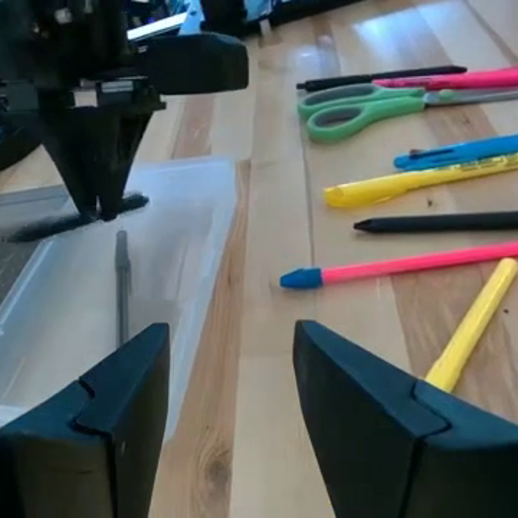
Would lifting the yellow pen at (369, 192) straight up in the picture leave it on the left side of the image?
No

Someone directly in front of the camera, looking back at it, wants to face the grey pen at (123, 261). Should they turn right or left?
Right

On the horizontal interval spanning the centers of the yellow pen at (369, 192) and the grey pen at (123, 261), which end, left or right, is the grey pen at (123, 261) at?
Left

